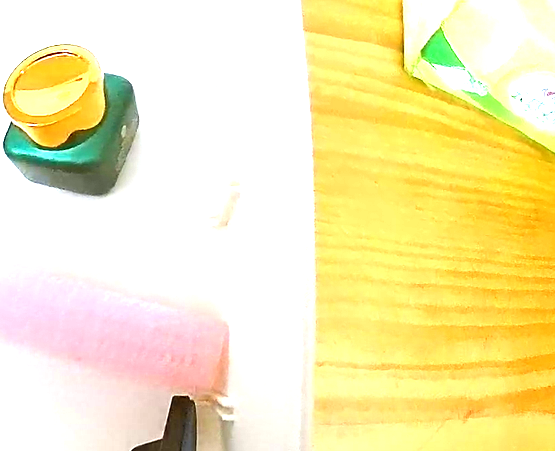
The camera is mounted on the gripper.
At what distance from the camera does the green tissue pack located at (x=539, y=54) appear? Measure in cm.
14.6 cm
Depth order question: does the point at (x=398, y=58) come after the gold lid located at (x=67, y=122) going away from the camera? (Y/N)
Y
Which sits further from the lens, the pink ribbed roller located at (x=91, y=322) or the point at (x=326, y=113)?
the point at (x=326, y=113)
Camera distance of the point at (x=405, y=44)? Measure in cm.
19.2 cm
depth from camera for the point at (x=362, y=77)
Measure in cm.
18.5 cm
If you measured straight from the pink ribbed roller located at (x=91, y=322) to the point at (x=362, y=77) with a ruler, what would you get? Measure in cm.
15.3 cm
